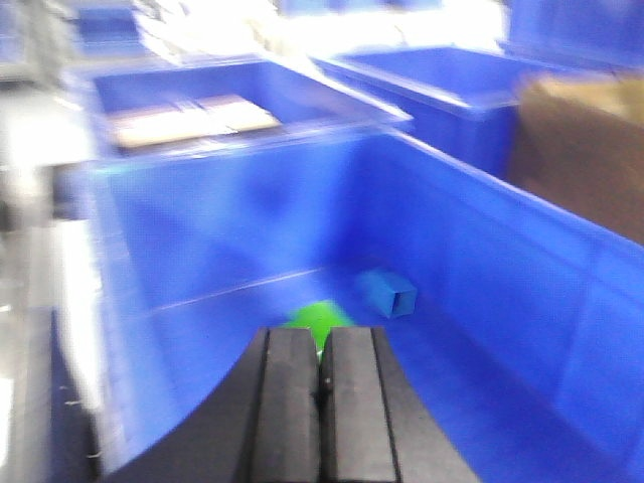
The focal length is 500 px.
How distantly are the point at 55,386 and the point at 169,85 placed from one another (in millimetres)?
577

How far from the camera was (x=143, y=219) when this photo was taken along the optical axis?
45.7 centimetres

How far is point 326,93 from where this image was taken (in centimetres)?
74.5

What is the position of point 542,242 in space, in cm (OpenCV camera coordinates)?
(17.8, 1.7, 38.7)

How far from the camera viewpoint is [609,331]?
0.35 m

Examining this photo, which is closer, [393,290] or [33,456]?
[33,456]

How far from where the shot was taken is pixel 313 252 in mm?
572

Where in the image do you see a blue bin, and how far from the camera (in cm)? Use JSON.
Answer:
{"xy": [483, 253], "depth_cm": 44.4}

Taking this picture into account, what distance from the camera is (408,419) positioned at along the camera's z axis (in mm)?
84

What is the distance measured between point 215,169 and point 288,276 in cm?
16.1

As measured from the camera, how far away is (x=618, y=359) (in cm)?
34.8

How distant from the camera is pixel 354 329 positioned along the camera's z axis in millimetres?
108

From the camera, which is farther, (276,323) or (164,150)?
(164,150)

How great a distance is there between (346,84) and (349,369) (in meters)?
0.82

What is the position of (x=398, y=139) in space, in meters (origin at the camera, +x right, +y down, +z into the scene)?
(0.094, -0.087, 0.535)

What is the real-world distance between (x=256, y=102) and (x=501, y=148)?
46.8 cm

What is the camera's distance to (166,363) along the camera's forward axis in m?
0.46

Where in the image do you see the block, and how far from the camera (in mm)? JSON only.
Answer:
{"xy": [387, 292], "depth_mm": 508}
